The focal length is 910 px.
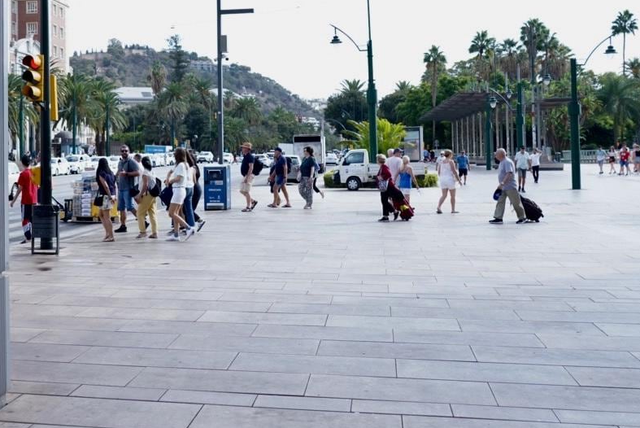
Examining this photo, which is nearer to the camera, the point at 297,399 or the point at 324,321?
the point at 297,399

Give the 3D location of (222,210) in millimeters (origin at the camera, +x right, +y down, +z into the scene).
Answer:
(-2654, -100, 24531)

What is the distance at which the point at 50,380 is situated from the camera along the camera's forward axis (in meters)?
6.09

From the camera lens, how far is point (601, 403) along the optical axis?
5882mm

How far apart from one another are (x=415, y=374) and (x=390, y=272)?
5280 mm

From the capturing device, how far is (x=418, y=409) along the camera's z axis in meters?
5.62

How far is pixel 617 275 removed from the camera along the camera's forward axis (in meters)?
11.6

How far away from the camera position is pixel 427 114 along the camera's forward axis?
6037 cm

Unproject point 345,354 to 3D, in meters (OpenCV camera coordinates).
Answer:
(0.17, 1.05, 7.03)

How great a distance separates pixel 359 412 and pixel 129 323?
329cm

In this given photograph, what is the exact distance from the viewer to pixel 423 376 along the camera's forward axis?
642 centimetres

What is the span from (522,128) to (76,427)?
135 feet

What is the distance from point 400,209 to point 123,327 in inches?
498

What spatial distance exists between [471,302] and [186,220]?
9175mm

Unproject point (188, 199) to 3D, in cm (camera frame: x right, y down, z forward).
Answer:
(-255, -27, 1741)

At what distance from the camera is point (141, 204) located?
16.6 m

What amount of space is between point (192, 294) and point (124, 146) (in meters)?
8.75

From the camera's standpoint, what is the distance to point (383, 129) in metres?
46.9

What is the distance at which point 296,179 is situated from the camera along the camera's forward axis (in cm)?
4657
